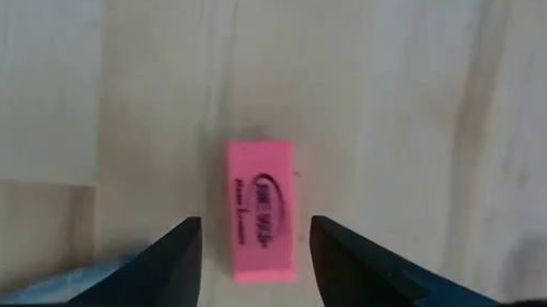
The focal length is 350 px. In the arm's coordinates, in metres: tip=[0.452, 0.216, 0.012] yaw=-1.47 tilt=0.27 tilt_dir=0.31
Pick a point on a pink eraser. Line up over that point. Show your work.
Pink eraser: at (261, 209)
Going straight down, the gripper lands at: (259, 222)
Error right in the picture ≈ 0.000 m
Error up in the picture ≈ 0.004 m
Picture right, in the arm's axes = (cos(yaw), sin(yaw)) = (cos(-1.47), sin(-1.47)) = (0.101, -0.995)
Picture up, in the arm's axes = (-sin(yaw), cos(yaw)) = (0.995, 0.101)
Move = error right × picture right + error up × picture up = 0.000 × (0.101, -0.995) + 0.004 × (0.995, 0.101) = (0.004, 0.000) m
New position = tip + move = (0.452, 0.216) + (0.004, 0.000) = (0.456, 0.216) m
Length of the move = √(0.004² + 0.000²) = 0.004 m
Lined up already (within 0.02 m)? 0.004 < 0.02, so yes
